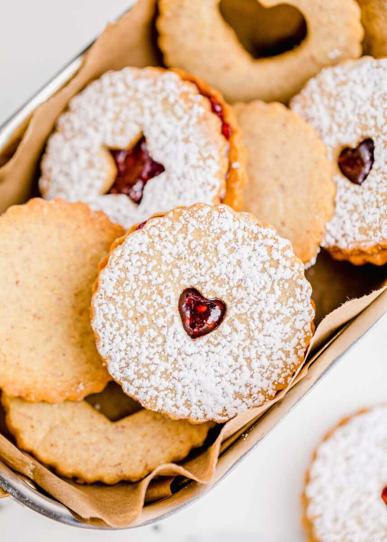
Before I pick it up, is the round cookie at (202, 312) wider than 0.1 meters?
No.
